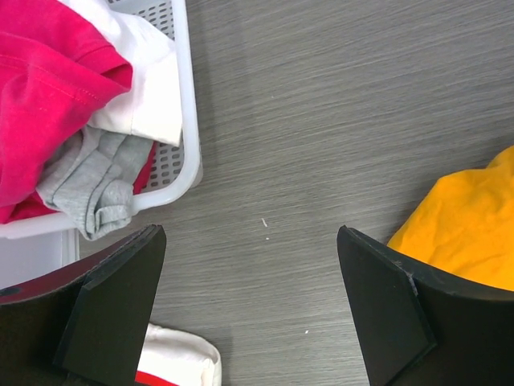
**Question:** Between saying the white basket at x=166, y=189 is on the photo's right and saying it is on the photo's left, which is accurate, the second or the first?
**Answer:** the second

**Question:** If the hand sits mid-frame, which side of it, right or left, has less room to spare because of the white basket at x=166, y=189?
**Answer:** left

